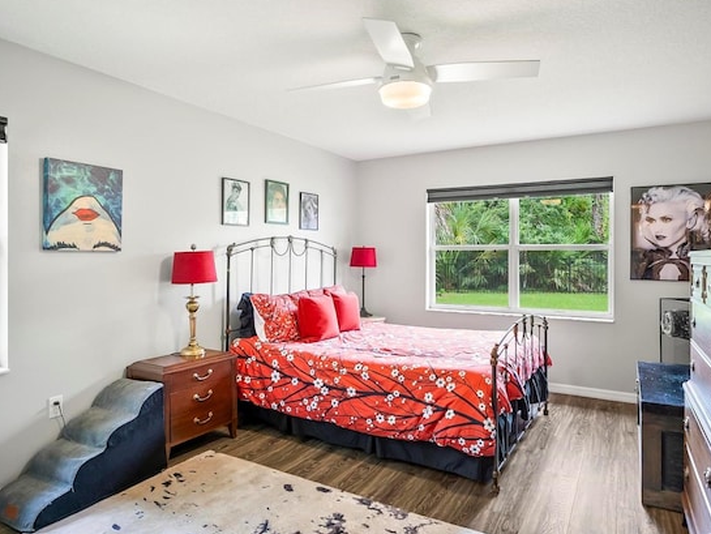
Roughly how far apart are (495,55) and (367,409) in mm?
2403

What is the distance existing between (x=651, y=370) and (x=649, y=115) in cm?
223

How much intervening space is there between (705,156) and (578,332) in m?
1.93

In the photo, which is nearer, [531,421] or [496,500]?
[496,500]

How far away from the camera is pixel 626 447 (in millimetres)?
3289

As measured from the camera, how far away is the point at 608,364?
4384 millimetres

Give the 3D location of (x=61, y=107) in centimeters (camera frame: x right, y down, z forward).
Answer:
(-185, -100, 288)

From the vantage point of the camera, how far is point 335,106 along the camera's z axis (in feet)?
12.1

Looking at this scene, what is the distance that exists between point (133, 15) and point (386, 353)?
2.63m

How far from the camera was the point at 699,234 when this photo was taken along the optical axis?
397cm

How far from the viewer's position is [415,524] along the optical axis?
234 cm

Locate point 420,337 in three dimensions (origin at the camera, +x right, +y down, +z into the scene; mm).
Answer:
(597, 643, 4114)

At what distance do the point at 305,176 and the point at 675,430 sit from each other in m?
3.91

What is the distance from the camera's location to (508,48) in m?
2.64

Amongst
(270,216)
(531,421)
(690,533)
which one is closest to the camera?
(690,533)

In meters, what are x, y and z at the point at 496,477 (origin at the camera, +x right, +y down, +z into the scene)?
(0.83, 1.24, 2.65)

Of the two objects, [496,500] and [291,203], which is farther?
[291,203]

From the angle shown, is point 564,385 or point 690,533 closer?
point 690,533

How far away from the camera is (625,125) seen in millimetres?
4132

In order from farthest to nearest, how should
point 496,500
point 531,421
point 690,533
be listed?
point 531,421
point 496,500
point 690,533

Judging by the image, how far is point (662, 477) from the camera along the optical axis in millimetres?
2439

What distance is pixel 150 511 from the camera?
247 cm

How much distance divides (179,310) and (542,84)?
10.5ft
